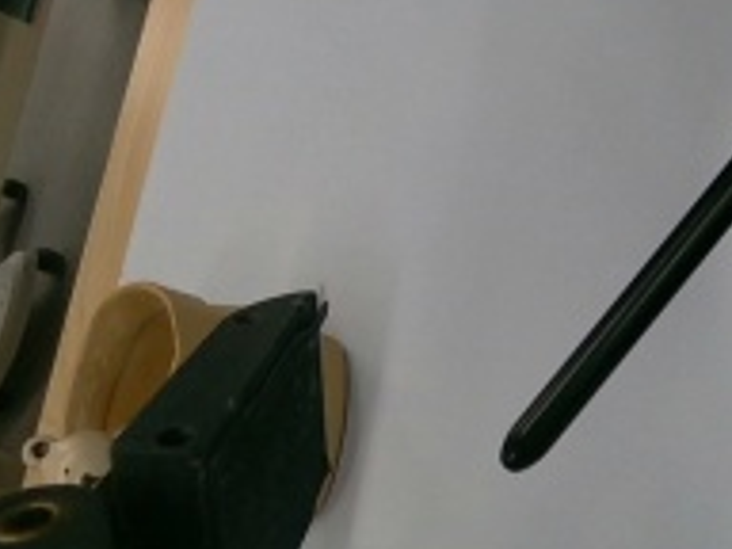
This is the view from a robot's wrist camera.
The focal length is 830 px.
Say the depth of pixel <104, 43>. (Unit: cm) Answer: Its depth is about 211.3 cm.
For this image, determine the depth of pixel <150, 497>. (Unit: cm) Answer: That's 7.3 cm.
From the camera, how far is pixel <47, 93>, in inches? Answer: About 90.0 in from the camera.
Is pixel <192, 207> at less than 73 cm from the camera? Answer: yep
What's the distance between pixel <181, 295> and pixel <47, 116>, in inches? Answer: Somewhere around 84.0 in.
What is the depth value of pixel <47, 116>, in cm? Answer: 225.1 cm, roughly.
